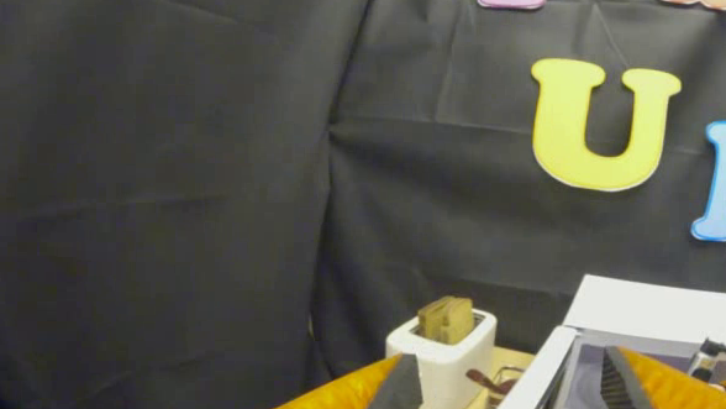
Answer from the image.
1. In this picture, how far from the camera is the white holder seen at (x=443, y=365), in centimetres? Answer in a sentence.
The white holder seen at (x=443, y=365) lies at roughly 55 centimetres from the camera.
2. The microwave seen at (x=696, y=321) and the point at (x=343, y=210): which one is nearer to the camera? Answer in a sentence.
Between the microwave seen at (x=696, y=321) and the point at (x=343, y=210), the lens is nearest to the microwave seen at (x=696, y=321).
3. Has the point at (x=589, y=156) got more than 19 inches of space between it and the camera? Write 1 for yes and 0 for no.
1
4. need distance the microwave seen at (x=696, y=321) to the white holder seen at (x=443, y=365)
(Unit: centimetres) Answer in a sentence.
The Euclidean distance from the microwave seen at (x=696, y=321) to the white holder seen at (x=443, y=365) measures 39 centimetres.
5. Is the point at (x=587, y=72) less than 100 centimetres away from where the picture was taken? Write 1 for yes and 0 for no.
1
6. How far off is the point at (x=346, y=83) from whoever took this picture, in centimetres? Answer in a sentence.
The point at (x=346, y=83) has a depth from the camera of 101 centimetres.
